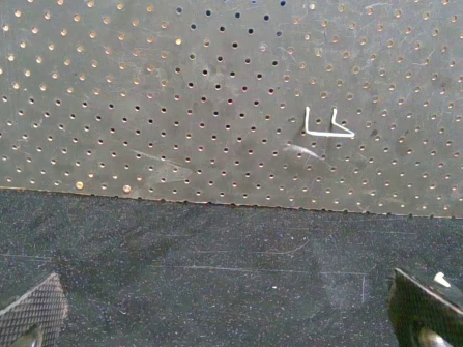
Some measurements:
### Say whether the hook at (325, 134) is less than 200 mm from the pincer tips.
No

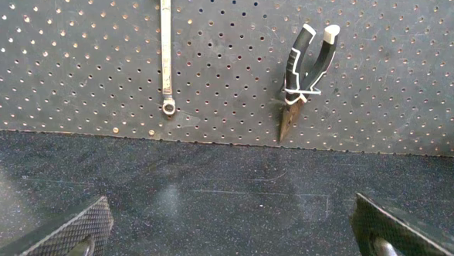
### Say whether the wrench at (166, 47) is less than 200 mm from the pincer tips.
No

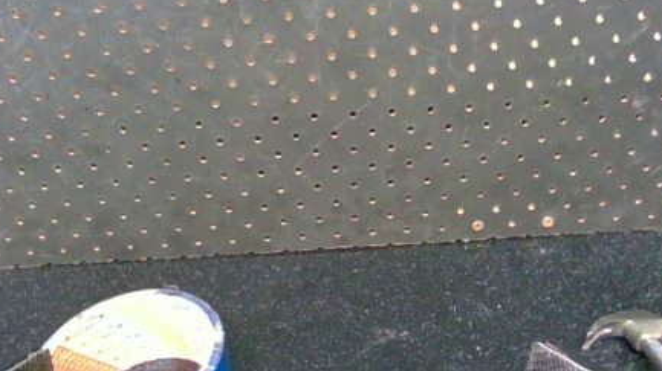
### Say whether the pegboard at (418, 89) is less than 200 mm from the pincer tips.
No

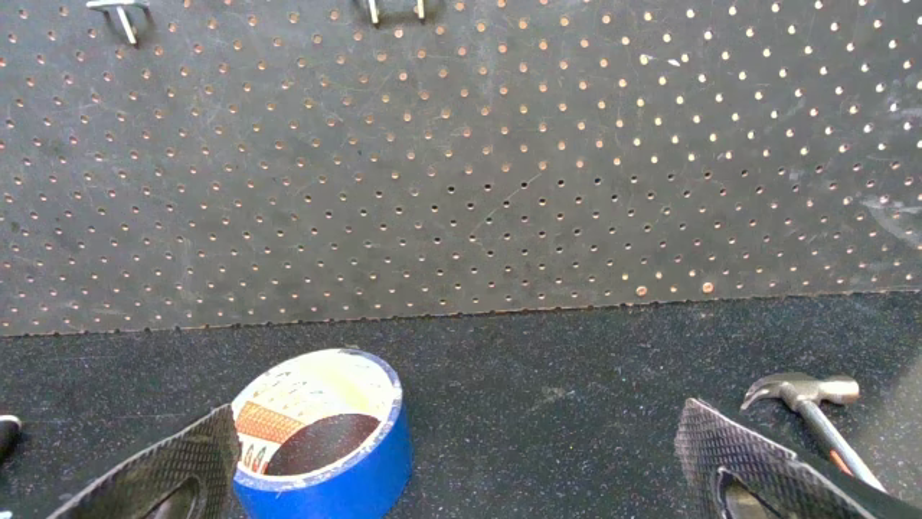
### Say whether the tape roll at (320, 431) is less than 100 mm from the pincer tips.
No

